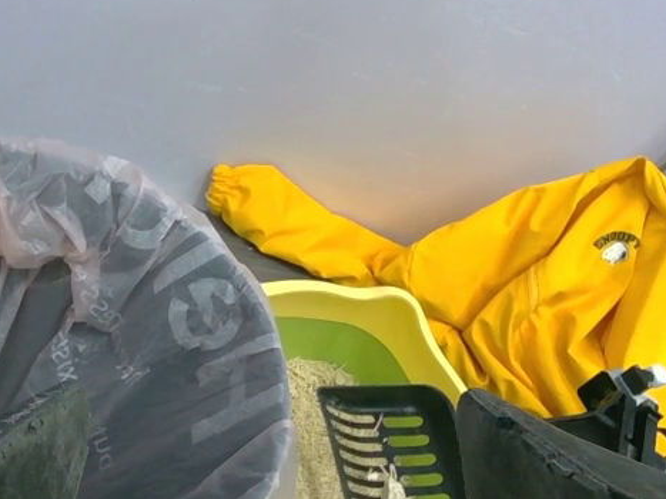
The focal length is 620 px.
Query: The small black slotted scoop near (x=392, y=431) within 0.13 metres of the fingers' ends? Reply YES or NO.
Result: NO.
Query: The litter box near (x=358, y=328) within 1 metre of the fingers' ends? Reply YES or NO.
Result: YES.
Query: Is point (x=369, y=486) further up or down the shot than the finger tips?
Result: Down.
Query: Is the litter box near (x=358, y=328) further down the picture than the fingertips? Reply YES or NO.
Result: NO.
